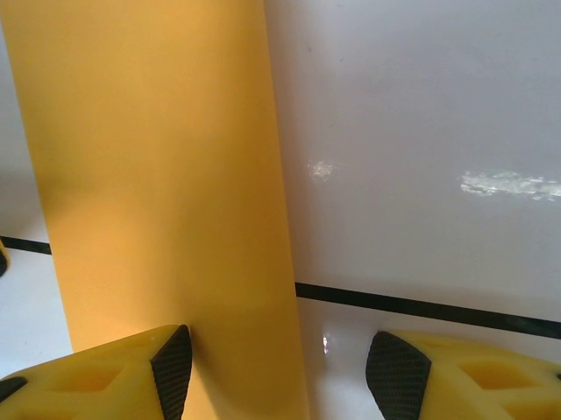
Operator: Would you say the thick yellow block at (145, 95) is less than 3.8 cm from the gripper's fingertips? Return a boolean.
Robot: False
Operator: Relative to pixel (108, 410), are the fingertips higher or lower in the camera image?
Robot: Higher
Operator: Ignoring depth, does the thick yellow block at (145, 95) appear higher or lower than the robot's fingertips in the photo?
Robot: Higher
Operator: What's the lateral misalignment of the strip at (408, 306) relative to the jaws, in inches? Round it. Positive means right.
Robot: 1
